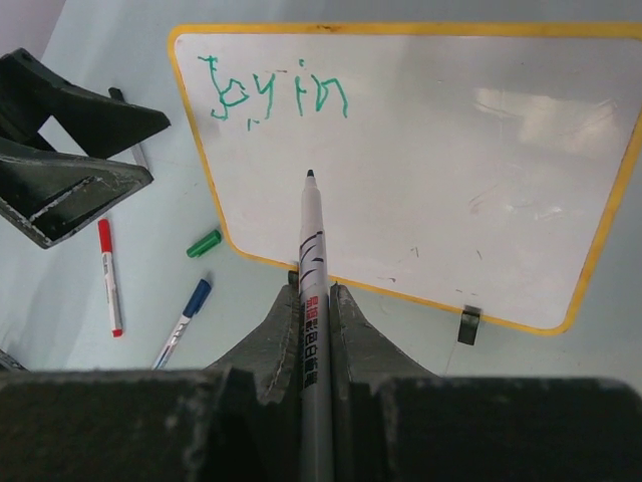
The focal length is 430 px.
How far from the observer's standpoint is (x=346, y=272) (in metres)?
0.366

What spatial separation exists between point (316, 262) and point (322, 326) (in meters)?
0.043

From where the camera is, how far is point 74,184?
0.908ft

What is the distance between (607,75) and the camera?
0.205 metres

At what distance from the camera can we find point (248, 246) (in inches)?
15.85

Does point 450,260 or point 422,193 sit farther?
point 450,260

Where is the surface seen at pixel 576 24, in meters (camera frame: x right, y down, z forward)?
(0.121, -0.102, 0.202)

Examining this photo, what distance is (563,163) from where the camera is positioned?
237 mm

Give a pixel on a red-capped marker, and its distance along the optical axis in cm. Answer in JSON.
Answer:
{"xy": [108, 276], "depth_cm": 49.7}

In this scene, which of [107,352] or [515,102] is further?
[107,352]

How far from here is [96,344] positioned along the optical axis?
1.629ft

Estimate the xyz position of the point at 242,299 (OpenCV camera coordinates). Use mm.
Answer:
(-80, 60, 438)

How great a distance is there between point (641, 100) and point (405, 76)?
11.6 centimetres

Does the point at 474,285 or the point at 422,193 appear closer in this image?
the point at 422,193

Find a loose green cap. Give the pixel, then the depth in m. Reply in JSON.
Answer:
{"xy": [204, 243], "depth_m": 0.456}

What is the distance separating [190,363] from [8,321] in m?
0.295

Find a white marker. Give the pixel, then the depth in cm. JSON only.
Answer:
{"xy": [311, 251], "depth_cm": 14.9}

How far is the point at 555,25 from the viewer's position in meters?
0.205

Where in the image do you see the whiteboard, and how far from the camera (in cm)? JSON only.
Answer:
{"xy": [452, 181], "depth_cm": 27.2}

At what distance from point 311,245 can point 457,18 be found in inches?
14.01

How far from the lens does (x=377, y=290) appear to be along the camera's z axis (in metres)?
0.363

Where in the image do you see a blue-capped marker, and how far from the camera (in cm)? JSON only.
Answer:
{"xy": [184, 321], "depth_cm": 45.0}
